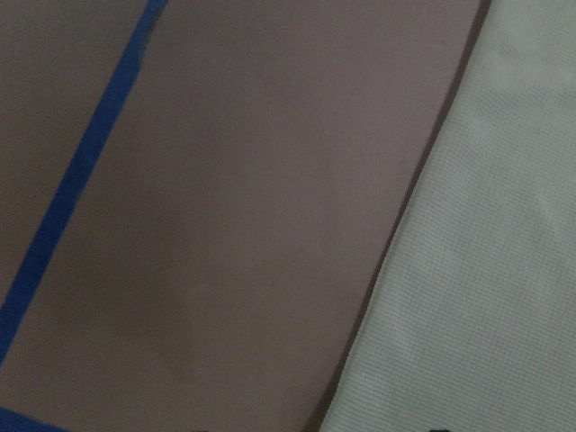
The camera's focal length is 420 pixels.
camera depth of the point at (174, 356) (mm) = 174
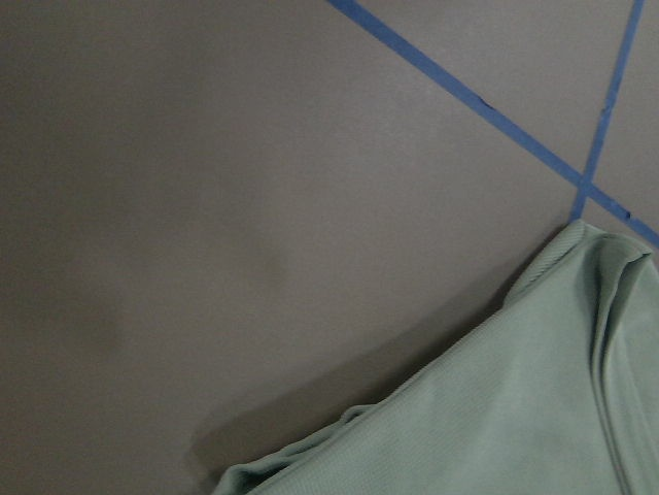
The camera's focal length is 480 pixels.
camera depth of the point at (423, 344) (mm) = 268
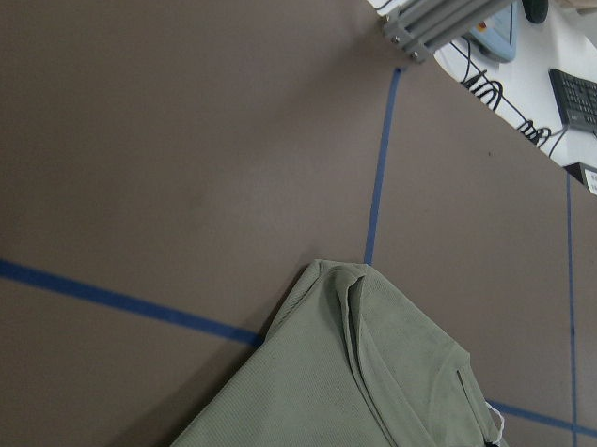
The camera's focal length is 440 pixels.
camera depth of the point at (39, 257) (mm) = 261
